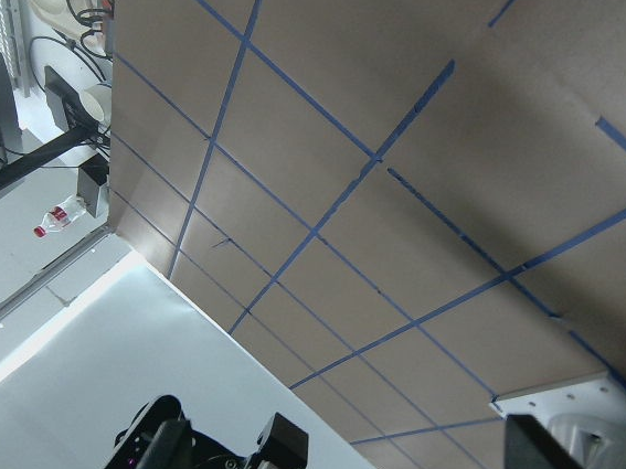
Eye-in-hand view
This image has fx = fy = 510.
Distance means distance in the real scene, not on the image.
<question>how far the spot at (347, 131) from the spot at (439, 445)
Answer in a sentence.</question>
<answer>The segment joining the spot at (347, 131) and the spot at (439, 445) has a length of 81.8 cm.</answer>
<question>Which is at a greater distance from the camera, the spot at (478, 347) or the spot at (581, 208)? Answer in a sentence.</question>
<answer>In this photo, of the spot at (478, 347) and the spot at (581, 208), the more distant one is the spot at (478, 347).</answer>
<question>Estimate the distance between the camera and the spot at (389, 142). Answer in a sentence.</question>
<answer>The spot at (389, 142) sits 67.5 cm from the camera.</answer>
